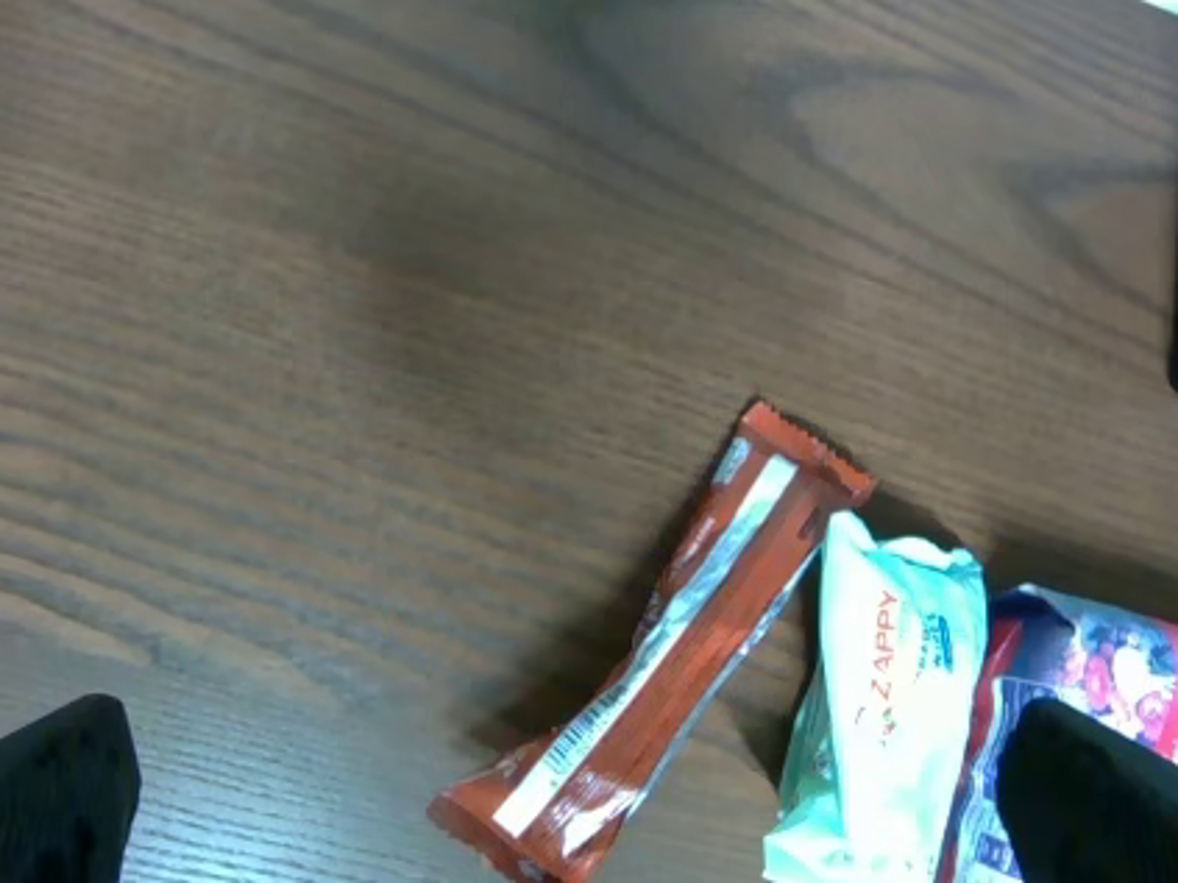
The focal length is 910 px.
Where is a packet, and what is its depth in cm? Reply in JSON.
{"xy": [538, 811], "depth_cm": 25.4}
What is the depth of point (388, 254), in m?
0.306
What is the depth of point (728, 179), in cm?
33.3
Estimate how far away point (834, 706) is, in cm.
26.7
